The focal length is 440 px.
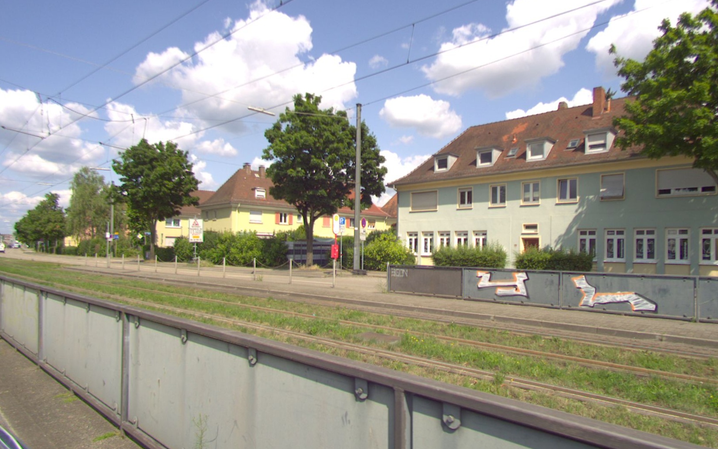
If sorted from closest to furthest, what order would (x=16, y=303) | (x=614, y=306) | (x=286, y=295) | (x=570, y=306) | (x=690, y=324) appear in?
(x=16, y=303) < (x=690, y=324) < (x=614, y=306) < (x=570, y=306) < (x=286, y=295)

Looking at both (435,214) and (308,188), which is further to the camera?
(435,214)

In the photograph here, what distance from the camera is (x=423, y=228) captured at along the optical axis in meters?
31.9

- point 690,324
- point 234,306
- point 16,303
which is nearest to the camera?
point 16,303

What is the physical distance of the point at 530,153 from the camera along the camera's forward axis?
28.0m

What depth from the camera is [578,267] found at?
2110 centimetres

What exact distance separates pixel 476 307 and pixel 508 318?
1.74 meters

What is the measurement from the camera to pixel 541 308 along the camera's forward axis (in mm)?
10293

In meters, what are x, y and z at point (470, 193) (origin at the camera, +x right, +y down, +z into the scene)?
(7.51, -2.03, 29.33)

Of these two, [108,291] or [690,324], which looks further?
[108,291]

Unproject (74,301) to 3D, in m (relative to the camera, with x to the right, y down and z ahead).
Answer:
(-9.09, 2.41, 14.40)

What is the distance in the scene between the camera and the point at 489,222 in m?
28.2

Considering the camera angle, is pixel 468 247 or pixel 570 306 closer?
pixel 570 306

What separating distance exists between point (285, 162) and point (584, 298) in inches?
898

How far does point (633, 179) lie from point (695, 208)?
122 inches

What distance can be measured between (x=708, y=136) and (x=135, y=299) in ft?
69.1

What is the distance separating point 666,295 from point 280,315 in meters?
8.65

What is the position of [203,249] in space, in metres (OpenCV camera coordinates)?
(-14.76, 2.39, 42.44)

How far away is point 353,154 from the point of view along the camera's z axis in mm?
28893

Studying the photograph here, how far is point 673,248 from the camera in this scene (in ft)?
70.3

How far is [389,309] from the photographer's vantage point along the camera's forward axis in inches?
435

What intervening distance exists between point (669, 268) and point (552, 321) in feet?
55.8

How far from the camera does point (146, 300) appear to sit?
47.1 ft
